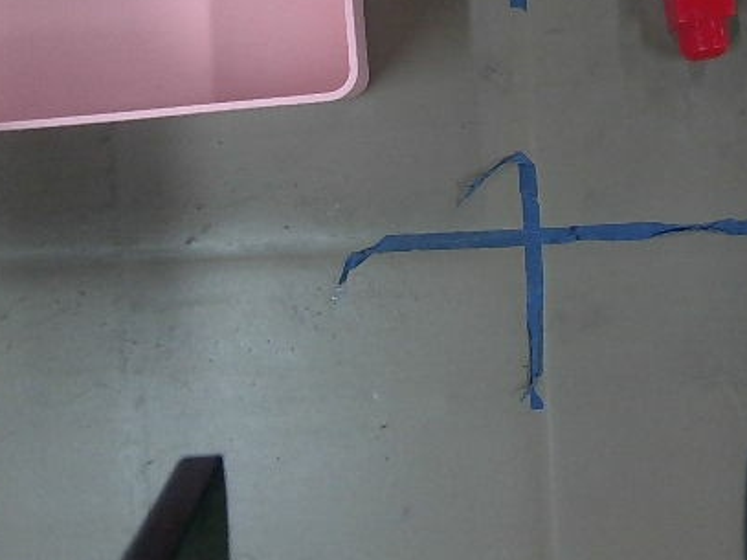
end effector approach offset of the red block at (696, 0) ... 0.315 m
lateral and vertical gripper move to the red block at (696, 0) ... Right 0.137 m, up 0.111 m
